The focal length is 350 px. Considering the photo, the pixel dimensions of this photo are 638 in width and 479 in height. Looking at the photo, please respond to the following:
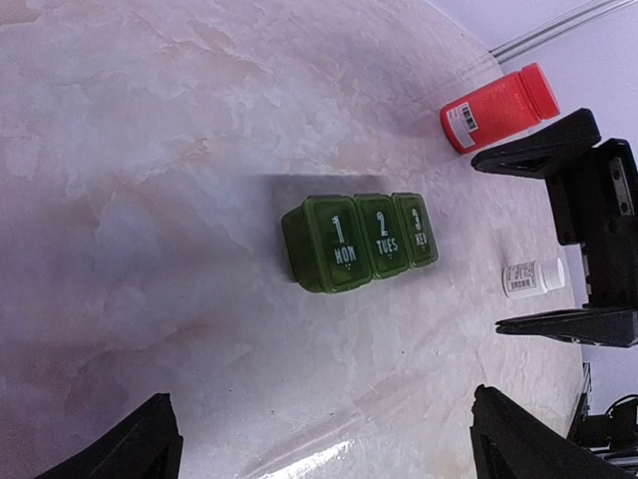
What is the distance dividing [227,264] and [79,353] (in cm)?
6.8

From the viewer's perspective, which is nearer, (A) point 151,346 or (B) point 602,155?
(A) point 151,346

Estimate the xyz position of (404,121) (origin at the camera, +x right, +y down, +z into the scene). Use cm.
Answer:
(6.5, -9.3, 25.9)

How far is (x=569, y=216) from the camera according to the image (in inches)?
7.20

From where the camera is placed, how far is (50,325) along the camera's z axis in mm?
89

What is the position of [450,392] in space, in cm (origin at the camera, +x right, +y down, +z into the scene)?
(9.0, 10.5, 21.7)

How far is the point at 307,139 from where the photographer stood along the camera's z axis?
0.185m

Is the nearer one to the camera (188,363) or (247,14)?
(188,363)

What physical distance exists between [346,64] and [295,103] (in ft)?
0.240

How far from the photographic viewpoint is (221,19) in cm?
16.5

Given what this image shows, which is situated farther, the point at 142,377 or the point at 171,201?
the point at 171,201

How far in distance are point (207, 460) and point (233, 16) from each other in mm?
221

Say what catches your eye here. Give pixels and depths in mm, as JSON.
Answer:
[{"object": "red bottle", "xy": [498, 107], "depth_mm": 262}]

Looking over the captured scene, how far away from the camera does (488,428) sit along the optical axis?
8.1cm

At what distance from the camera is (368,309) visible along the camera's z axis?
183mm

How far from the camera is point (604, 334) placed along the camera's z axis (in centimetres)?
13.8

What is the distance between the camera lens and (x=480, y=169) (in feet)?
0.581

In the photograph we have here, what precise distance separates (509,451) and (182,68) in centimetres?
19.0
